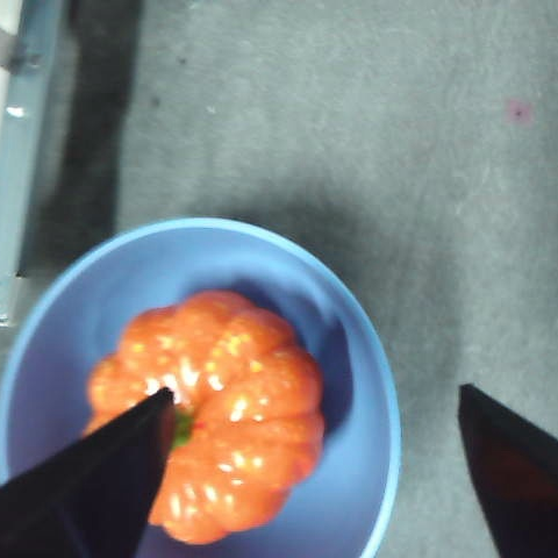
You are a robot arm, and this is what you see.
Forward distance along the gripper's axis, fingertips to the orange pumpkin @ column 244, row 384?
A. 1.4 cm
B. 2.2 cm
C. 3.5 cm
C. 3.5 cm
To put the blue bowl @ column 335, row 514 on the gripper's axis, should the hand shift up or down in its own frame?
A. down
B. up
A. down
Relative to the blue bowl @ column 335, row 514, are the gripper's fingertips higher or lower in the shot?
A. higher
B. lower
A. higher
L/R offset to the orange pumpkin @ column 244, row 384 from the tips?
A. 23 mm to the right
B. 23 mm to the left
B. 23 mm to the left
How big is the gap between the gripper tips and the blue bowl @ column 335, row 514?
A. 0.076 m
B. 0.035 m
A. 0.076 m
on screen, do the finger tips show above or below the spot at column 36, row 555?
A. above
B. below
A. above
